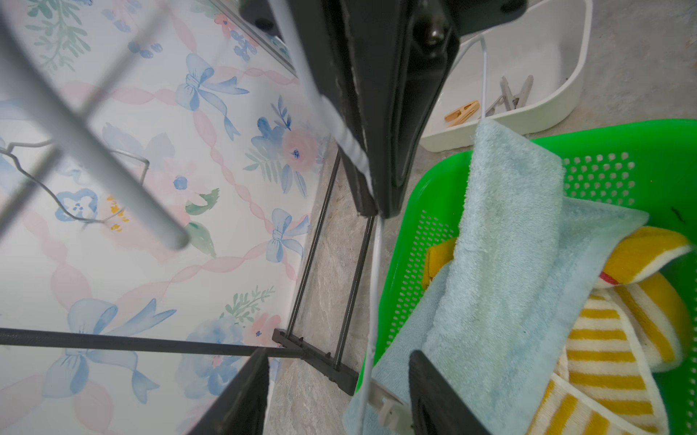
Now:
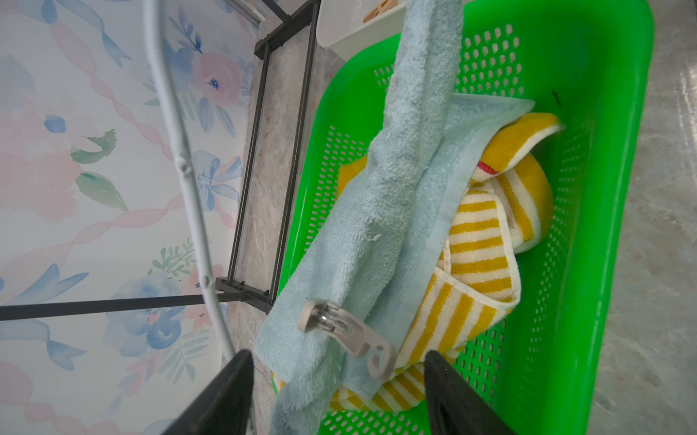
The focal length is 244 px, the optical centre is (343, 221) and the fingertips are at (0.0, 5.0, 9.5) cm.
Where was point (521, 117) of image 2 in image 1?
[640, 230]
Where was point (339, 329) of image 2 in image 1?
out of view
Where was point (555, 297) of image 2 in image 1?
out of view
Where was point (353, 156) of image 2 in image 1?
[440, 237]
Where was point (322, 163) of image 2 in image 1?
[413, 243]
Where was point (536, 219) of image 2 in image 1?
[675, 340]
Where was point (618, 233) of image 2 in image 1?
out of view
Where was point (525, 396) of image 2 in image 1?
out of view
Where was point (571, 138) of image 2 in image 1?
out of view
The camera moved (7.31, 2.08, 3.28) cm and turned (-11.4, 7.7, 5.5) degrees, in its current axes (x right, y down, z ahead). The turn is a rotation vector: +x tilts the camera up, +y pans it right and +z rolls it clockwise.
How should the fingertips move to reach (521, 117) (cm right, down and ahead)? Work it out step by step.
Match in image 1: (640, 230)
Lens distortion: small
Without the rotation = (640, 230) rotated by (11.4, -7.7, -5.5) degrees = (572, 159)
Parallax in x = 572 − 521 = 51 px
Pixels from centre = 572 − 343 = 229 px
Depth = (focal length × move right − pixels from centre × move ahead) ÷ parallax = (244 × 7.31 − 229 × 3.28) ÷ 51 = (1783.64 − 751.12) ÷ 51 = 1032.52 ÷ 51 = 20.2 cm
Right of the camera ≈ 14.8 cm
Down from the camera ≈ -8.1 cm
Offset = (right, down, depth) − fingertips = (14.8, -8.1, 20.2) − (0.0, 5.0, 9.5) = (14.8, -13.1, 10.7) cm
Would the fingertips close on that exact spot? no
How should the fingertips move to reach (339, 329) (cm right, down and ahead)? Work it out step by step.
Match in image 1: out of view, so can't triangulate
Estimated depth ≈ 11.8 cm
Right of the camera ≈ -0.2 cm
Down from the camera ≈ 4.9 cm
Offset = (right, down, depth) − fingertips = (-0.2, 4.9, 11.8) − (0.0, 5.0, 9.5) = (-0.2, -0.1, 2.3) cm
Would the fingertips close on that exact spot? no
